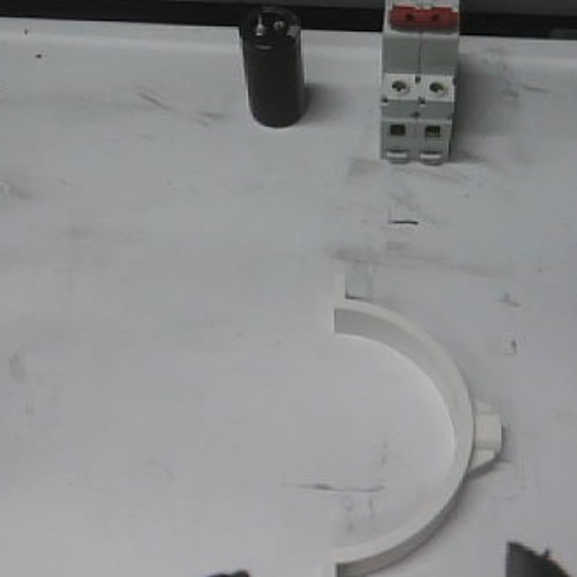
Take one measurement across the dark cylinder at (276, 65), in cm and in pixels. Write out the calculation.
Real size ~ 2.8 cm
Edge pixels: (246, 68), (302, 64)
Apparent size = sqrt((302 - 246)**2 + (68 - 64)**2) = 56 px
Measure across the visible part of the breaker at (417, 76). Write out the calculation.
Real size ~ 3.5 cm
Edge pixels: (382, 75), (454, 79)
Apparent size = sqrt((454 - 382)**2 + (79 - 75)**2) = 72 px
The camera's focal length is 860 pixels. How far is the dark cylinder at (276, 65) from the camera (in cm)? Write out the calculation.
Distance = focal length * real size / apparent size = 860 * 2.8 / 56 = 43.0 cm
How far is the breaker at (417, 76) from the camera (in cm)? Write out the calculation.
Distance = focal length * real size / apparent size = 860 * 3.5 / 72 = 41.8 cm
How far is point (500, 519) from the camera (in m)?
0.36
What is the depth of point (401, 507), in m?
0.36
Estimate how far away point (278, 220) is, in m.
0.43
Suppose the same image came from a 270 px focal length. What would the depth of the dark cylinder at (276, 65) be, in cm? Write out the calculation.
Distance = focal length * real size / apparent size = 270 * 2.8 / 56 = 13.5 cm
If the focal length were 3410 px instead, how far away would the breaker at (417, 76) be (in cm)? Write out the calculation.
Distance = focal length * real size / apparent size = 3410 * 3.5 / 72 = 165.8 cm
